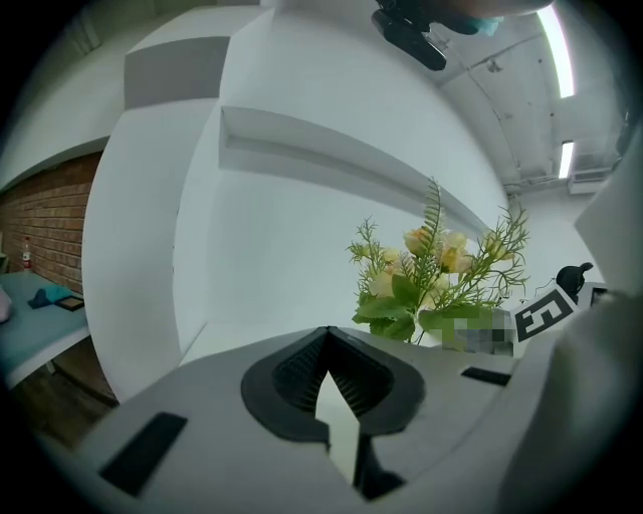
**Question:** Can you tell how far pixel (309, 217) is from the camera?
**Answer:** The depth is 0.571 m.

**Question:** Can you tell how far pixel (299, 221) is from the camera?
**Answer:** The depth is 0.561 m.

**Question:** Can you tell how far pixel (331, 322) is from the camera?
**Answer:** The depth is 0.671 m.

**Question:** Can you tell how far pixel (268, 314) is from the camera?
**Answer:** The depth is 0.573 m.

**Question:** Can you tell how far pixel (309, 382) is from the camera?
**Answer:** The depth is 0.077 m.

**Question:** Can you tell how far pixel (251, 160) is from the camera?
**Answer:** The depth is 0.467 m.

